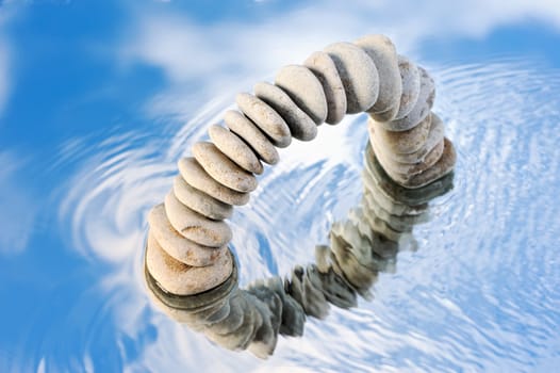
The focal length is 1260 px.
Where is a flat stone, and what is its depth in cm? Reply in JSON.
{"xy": [184, 272], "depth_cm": 107.2}
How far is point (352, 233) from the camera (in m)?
1.22
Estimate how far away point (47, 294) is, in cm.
115.4
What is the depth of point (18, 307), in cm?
114.6
